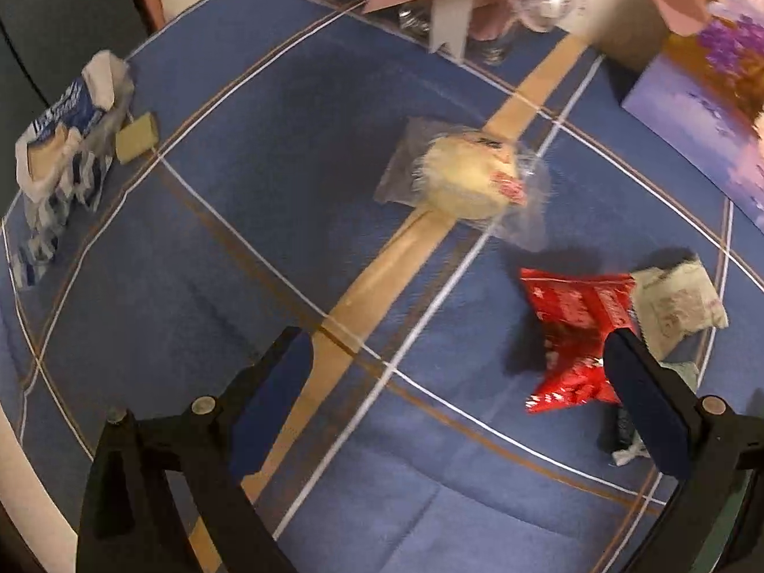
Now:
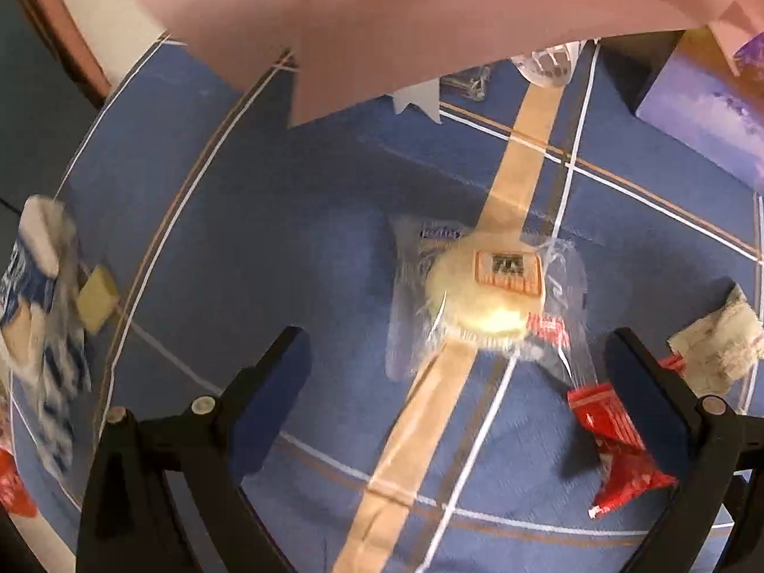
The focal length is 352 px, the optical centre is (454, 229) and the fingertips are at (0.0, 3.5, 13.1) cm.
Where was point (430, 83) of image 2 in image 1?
[460, 34]
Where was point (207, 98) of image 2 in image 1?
[280, 21]
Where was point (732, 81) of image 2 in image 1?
[706, 86]
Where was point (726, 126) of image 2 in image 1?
[700, 126]
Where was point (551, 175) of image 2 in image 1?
[540, 125]
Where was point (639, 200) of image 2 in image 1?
[612, 163]
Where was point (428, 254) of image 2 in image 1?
[428, 142]
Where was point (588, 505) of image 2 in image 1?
[527, 399]
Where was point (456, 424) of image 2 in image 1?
[417, 284]
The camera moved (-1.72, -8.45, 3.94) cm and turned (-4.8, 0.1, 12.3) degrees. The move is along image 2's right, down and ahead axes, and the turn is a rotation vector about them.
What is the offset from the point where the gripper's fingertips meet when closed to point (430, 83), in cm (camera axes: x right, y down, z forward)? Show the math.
In image 1: (460, 34)
Lens distortion: too large to triangulate
Depth ≈ 17.6 cm
Right of the camera ≈ -1.3 cm
Down from the camera ≈ -7.8 cm
Offset = (right, down, depth) - fingertips = (-1.3, -7.8, 17.6) - (0.0, 3.5, 13.1) = (-1.3, -11.3, 4.5) cm
Would the fingertips close on that exact spot? no
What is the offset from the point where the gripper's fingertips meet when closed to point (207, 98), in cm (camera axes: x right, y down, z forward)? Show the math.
In image 1: (280, 21)
Lens distortion: too large to triangulate
Depth ≈ 22.4 cm
Right of the camera ≈ -20.5 cm
Down from the camera ≈ -10.8 cm
Offset = (right, down, depth) - fingertips = (-20.5, -10.8, 22.4) - (0.0, 3.5, 13.1) = (-20.5, -14.3, 9.3) cm
Would the fingertips close on that exact spot? no
